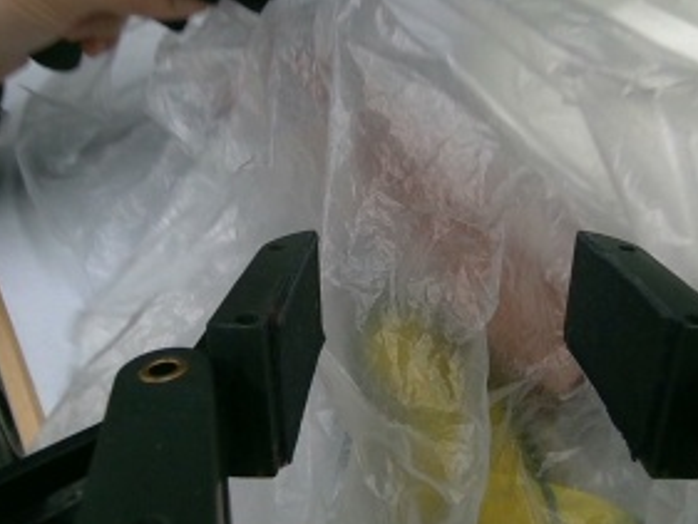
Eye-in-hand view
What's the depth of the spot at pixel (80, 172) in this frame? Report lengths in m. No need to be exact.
0.28m
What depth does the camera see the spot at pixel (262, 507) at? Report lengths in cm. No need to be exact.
18cm
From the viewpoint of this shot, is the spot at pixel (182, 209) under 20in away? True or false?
true
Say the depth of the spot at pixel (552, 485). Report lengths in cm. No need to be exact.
16cm
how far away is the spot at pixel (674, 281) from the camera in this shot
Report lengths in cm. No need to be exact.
8cm
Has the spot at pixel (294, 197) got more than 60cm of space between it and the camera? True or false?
false
